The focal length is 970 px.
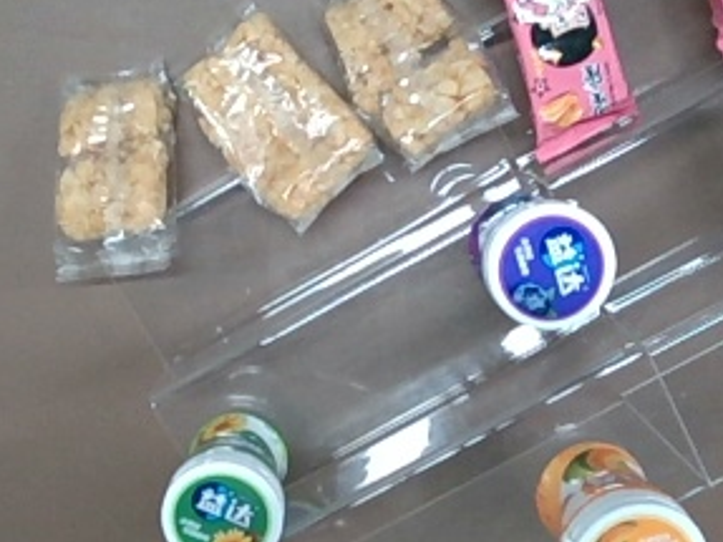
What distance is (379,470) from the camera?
599mm

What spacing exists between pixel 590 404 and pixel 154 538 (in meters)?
0.29

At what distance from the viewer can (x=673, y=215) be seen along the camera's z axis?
0.58 m

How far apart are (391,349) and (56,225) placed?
21.4cm

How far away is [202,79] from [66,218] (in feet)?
0.35

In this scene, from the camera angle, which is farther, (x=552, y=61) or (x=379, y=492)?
(x=379, y=492)

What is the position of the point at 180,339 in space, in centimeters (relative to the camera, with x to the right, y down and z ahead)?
(-11.1, 4.2, 58.9)

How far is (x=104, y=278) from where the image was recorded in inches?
23.04

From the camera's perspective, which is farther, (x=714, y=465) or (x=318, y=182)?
(x=714, y=465)

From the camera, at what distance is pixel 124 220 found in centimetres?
53.1

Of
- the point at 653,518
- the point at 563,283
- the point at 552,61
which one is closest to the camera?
the point at 653,518

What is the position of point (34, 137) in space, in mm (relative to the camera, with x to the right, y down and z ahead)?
(-193, -78, 575)

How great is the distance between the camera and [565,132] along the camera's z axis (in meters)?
0.52

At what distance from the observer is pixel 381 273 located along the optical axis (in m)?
0.58

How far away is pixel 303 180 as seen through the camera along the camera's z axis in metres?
0.53

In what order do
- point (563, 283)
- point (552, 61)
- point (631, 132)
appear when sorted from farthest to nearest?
point (631, 132) → point (552, 61) → point (563, 283)

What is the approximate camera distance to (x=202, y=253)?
581mm

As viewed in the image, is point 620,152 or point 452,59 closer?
point 452,59

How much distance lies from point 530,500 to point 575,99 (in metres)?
0.25

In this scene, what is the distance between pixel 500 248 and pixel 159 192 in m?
0.21

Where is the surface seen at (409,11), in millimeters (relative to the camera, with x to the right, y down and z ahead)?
(25, -138, 533)

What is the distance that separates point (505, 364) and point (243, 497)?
0.725 ft

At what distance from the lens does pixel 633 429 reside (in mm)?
593
